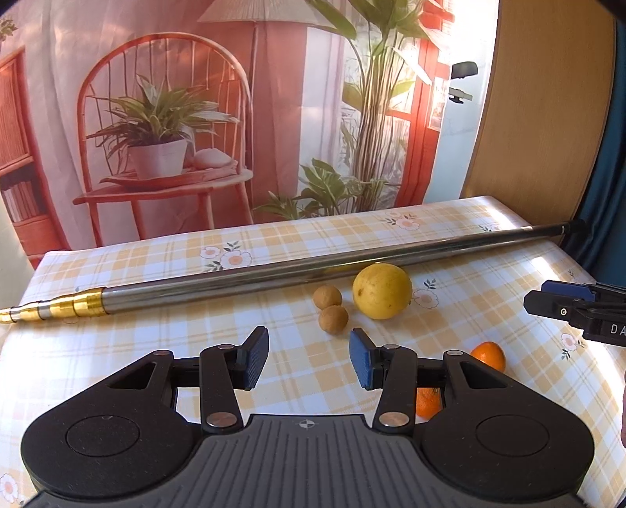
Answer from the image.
Need depth of pixel (223, 31) from the camera.
[1] 279 millimetres
[2] 431 millimetres
2
If I'm looking through this camera, how far away is pixel (362, 255)?
[1] 594 millimetres
[2] 100 millimetres
[3] 181 millimetres
[4] 328 millimetres
4
Between pixel (527, 295) and pixel (496, 129), which is nearer the lens?
[1] pixel (496, 129)
[2] pixel (527, 295)
2
Can you tell how much farther the camera is from pixel (190, 94) than from pixel (371, 269)?
[1] 227 millimetres
[2] 126 millimetres
1
